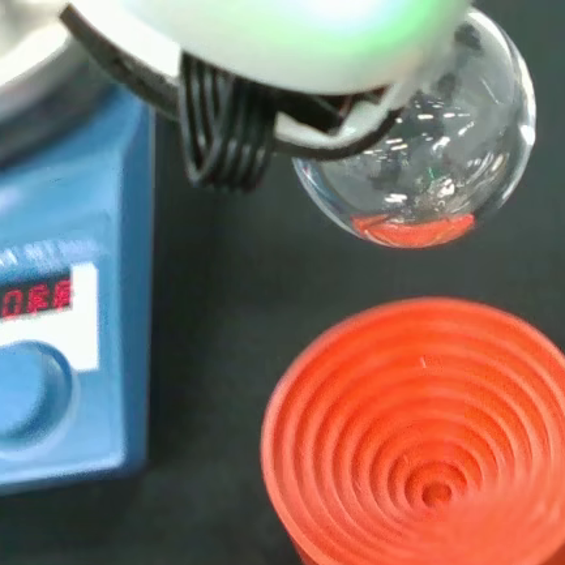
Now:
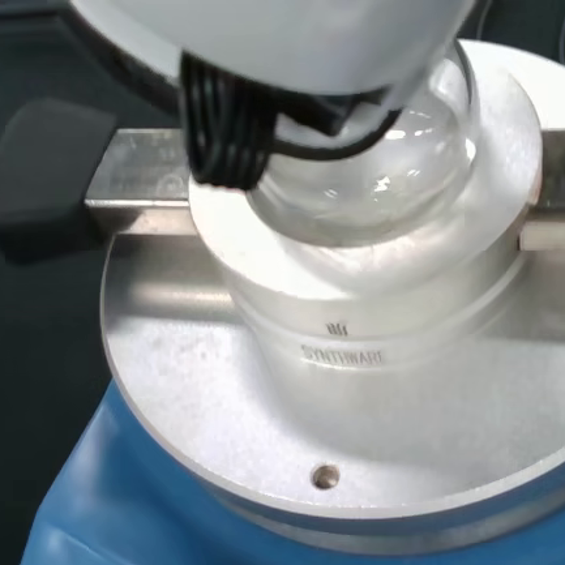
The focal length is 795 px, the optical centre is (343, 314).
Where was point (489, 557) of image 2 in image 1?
[27, 162]
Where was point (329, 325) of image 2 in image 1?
out of view
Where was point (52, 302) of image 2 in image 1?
out of view
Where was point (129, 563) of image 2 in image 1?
out of view
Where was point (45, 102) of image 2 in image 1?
out of view
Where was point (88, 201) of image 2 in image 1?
out of view
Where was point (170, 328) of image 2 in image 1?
out of view
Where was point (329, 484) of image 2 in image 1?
out of view
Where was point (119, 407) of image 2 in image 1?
out of view
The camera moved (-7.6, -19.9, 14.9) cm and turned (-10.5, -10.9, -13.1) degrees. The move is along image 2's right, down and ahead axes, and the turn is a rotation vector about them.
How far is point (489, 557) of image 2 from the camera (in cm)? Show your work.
Match in image 1: (27, 162)
Lens distortion: small
With the camera's turn undone = (27, 162) rotated by (10.5, 10.9, 13.1) degrees = (236, -36)
Parallax in y = -36 - 557 = -593 px
Pixels from centre = -36 - 314 = -350 px
Depth = (focal length · move down - pixels from centre · move ahead) / parallax = (795 · (-19.9) - (-350) · 14.9) / (-593) = (-15820.5 - (-5215)) / (-593) = -10605.5 / (-593) = 17.9 cm
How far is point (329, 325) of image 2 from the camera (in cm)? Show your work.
Match in image 1: out of view, so can't triangulate
Estimated depth ≈ 16.5 cm
